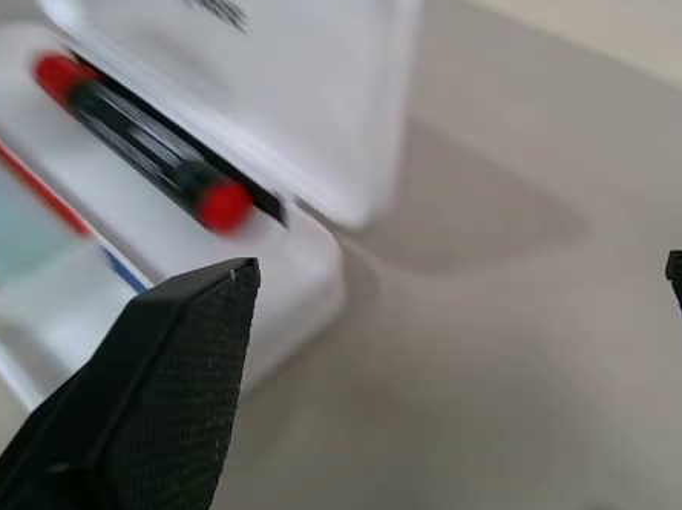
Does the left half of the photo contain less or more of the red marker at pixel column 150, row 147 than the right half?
more
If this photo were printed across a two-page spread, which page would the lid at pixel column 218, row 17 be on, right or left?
left
